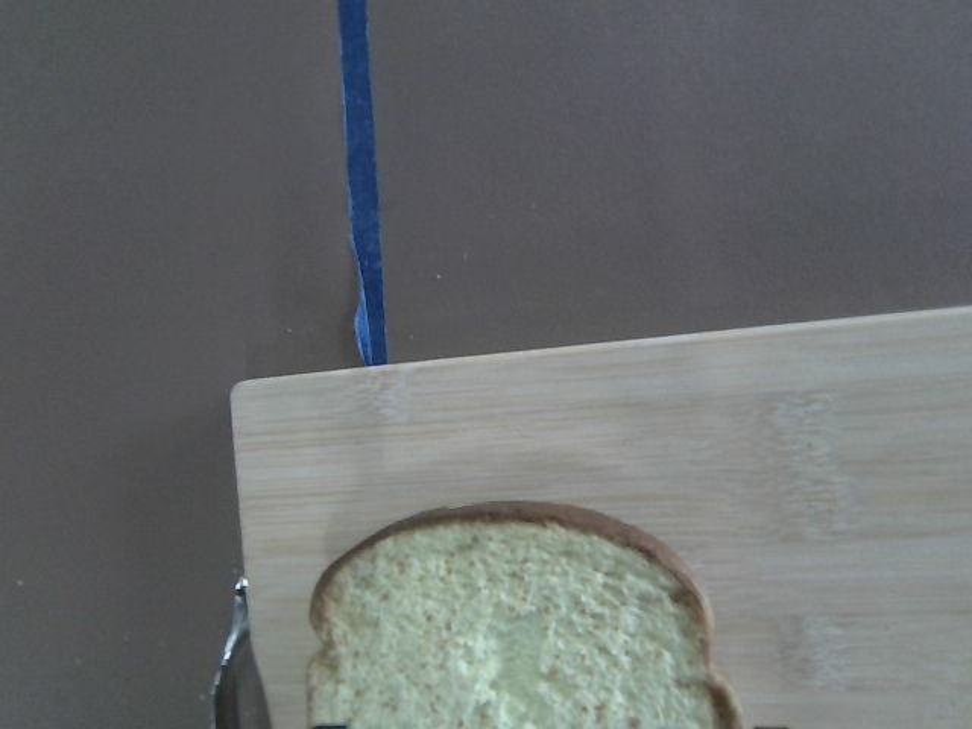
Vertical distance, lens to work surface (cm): 21.0
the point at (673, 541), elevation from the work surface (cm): 1.7
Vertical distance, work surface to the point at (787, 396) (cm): 1.7
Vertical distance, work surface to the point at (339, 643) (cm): 3.7
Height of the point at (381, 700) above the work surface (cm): 3.7
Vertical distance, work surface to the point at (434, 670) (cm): 3.7
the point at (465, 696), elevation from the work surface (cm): 3.7
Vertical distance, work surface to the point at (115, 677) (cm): 0.0
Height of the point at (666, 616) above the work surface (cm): 3.7
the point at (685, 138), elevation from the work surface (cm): 0.0
